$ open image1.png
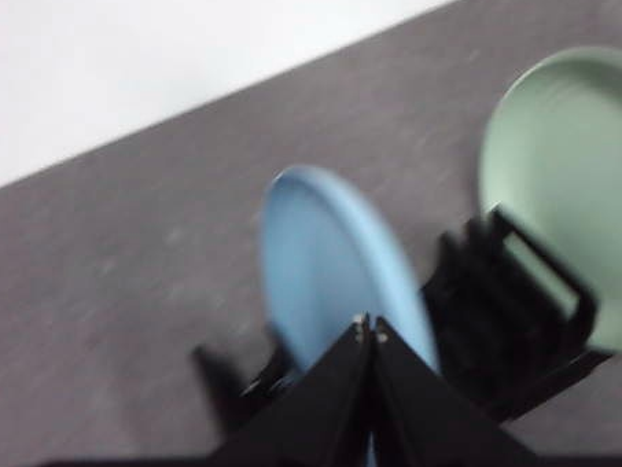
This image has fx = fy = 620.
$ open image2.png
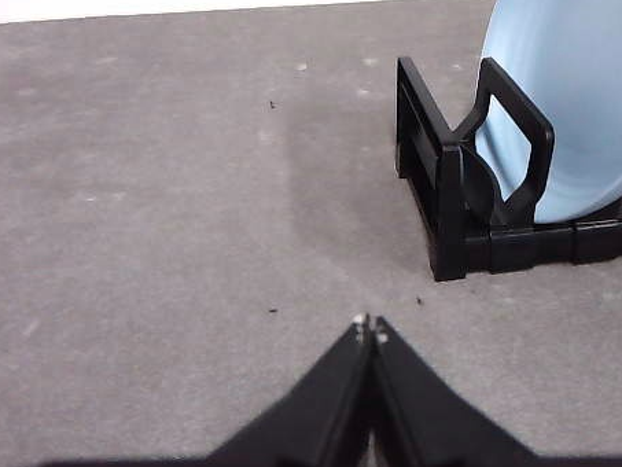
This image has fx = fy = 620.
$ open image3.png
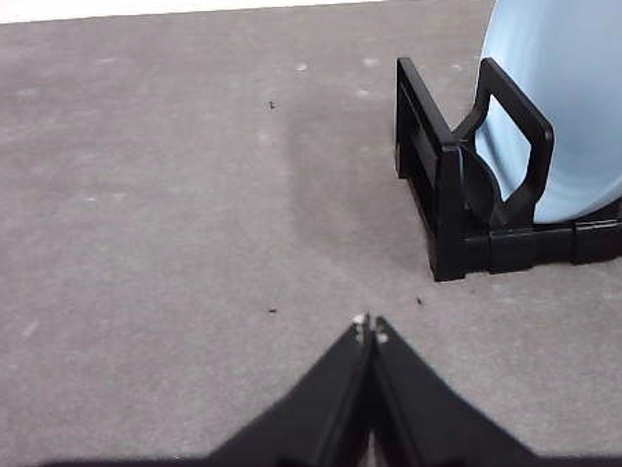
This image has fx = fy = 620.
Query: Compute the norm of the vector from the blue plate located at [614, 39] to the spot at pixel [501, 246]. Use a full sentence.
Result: A straight line from the blue plate located at [614, 39] to the spot at pixel [501, 246] would be 12.4 cm long.
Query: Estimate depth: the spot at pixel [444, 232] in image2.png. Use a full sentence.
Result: Seen from the camera, the spot at pixel [444, 232] in image2.png lies at a depth of 30.7 cm.
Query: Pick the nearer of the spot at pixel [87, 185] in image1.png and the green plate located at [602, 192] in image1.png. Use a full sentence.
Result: Between the spot at pixel [87, 185] in image1.png and the green plate located at [602, 192] in image1.png, the one that comes first in depth is the green plate located at [602, 192] in image1.png.
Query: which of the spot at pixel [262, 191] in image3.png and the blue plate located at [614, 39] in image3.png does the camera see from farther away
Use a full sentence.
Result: Of the spot at pixel [262, 191] in image3.png and the blue plate located at [614, 39] in image3.png, the one sitting further away is the spot at pixel [262, 191] in image3.png.
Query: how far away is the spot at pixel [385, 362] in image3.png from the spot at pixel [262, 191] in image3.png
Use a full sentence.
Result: The Euclidean distance from the spot at pixel [262, 191] in image3.png to the spot at pixel [385, 362] in image3.png measures 30.2 cm.
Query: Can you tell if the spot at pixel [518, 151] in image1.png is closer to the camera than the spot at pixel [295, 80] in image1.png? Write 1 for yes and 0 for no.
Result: 1
